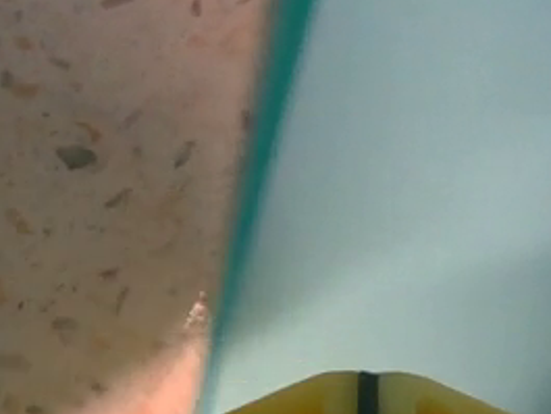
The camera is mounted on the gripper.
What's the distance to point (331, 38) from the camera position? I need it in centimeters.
About 10.2 cm.
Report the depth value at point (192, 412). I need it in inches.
4.4 in or so.
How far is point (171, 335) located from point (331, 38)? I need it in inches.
Close to 1.7 in.
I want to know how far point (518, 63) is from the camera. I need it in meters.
The depth is 0.121 m.
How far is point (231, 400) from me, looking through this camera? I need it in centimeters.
Roughly 11.3 cm from the viewpoint.
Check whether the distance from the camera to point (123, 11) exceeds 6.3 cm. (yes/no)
yes
